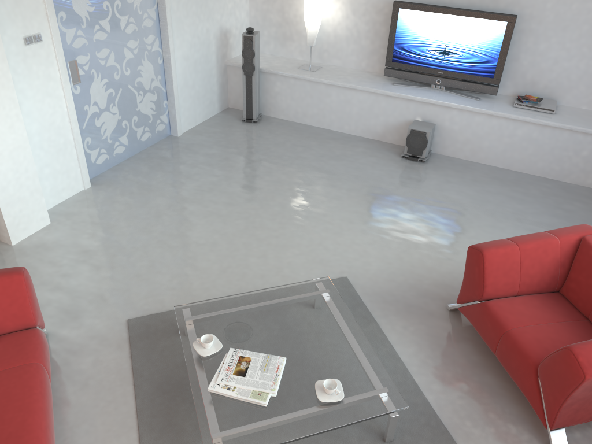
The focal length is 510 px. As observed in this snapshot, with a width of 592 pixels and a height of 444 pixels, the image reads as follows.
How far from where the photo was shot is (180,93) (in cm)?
614

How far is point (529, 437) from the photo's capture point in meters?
2.97

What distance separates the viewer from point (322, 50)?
6.83m

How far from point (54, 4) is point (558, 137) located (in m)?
5.09

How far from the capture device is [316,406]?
2752mm

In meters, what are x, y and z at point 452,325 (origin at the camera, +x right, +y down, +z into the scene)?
(1.14, 0.75, 3.73)

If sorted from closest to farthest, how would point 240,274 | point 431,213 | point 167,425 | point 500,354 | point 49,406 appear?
point 49,406 < point 167,425 < point 500,354 < point 240,274 < point 431,213

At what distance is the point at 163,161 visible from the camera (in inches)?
226

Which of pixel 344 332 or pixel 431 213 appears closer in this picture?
pixel 344 332

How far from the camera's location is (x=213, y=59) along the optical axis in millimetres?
6575

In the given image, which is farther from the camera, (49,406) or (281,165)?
(281,165)

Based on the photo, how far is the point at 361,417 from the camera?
8.87ft

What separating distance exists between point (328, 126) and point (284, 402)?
451 cm

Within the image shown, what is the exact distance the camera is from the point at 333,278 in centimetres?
412

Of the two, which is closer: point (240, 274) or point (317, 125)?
point (240, 274)

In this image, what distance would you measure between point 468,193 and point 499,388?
2.57 metres

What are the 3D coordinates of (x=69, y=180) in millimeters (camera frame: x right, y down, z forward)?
(-2187, -405, 4954)

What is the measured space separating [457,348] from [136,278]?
8.05 feet

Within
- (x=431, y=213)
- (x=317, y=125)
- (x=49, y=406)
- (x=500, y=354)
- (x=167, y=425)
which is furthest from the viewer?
(x=317, y=125)

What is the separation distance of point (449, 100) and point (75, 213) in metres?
4.16

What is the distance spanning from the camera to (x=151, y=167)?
5607 millimetres

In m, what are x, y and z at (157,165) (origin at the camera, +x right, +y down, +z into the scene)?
(-1.53, -0.62, 5.65)

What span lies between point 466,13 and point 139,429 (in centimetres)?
520
